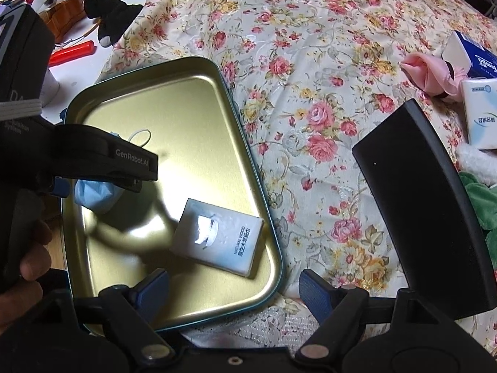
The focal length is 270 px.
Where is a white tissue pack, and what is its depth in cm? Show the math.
Location: (216, 236)
Edge pixels: (178, 226), (255, 248)
Apparent size = sqrt((255 - 178)^2 + (248 - 226)^2) = 80 px
Physical size ≈ 7.1 cm
Distance = focal length * physical size / apparent size = 270 * 7.1 / 80 = 24.0 cm
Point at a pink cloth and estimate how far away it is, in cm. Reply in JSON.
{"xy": [429, 71], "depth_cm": 20.1}
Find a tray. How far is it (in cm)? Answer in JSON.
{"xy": [179, 99], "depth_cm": 31.5}
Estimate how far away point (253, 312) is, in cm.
22.5
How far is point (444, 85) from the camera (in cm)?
19.0
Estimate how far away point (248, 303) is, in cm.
23.5
